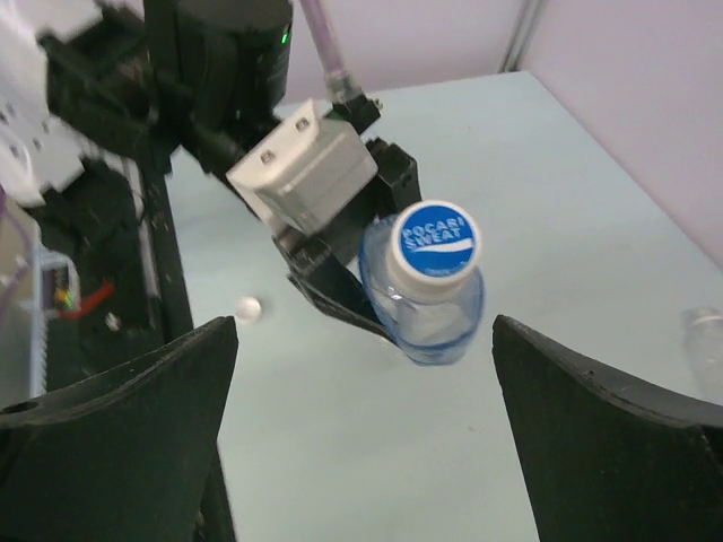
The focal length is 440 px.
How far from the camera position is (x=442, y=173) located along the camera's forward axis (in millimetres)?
680

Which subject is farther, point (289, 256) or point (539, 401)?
point (289, 256)

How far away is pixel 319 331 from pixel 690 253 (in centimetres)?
54.9

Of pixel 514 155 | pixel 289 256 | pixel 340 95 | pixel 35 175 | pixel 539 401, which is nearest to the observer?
pixel 539 401

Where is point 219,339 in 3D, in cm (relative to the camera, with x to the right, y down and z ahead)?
(-4.3, 1.9, 13.0)

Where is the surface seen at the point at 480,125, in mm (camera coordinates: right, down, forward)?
(196, -254, 757)

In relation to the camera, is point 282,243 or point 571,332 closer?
point 282,243

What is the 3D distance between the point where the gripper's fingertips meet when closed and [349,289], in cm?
9.7

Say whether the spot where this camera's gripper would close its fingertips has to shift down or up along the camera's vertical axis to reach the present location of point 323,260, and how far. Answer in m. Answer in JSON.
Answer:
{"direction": "up", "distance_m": 0.023}

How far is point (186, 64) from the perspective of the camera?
22.7cm

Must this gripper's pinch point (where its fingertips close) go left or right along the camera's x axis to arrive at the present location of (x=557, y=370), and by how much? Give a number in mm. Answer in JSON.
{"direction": "right", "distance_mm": 44}

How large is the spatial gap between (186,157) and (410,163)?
1.713ft

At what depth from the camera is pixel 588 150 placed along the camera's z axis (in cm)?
74.8

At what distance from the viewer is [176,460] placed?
0.335ft

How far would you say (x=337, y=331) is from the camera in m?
0.51

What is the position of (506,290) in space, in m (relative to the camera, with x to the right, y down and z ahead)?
(0.180, 0.022, 0.567)

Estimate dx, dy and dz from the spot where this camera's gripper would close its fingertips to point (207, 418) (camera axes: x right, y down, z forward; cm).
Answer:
(-4.3, 2.3, -2.8)

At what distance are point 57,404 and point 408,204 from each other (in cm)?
20.2

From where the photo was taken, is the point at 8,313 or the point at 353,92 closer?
the point at 353,92

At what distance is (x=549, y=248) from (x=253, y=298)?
40.5cm

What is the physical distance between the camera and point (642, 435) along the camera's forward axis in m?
0.07

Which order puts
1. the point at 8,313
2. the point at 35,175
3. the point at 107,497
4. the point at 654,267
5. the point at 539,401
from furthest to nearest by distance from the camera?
1. the point at 654,267
2. the point at 8,313
3. the point at 35,175
4. the point at 539,401
5. the point at 107,497

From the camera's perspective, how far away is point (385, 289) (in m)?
0.17

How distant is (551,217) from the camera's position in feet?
2.13

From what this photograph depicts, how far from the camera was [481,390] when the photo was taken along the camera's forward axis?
1.602ft

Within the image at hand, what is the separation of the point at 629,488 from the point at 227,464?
0.42 metres

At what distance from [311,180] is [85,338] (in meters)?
0.42
